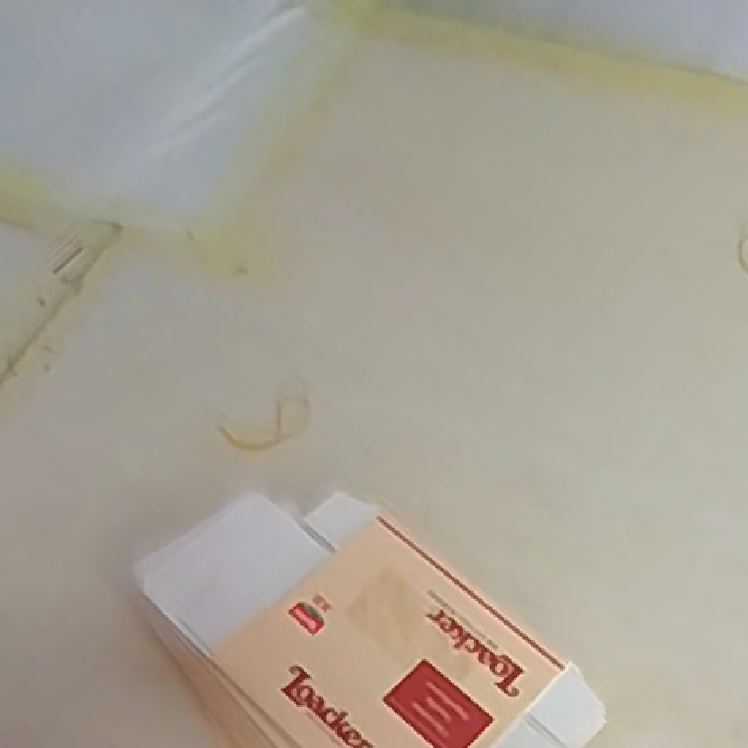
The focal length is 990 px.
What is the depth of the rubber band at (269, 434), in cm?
49.6
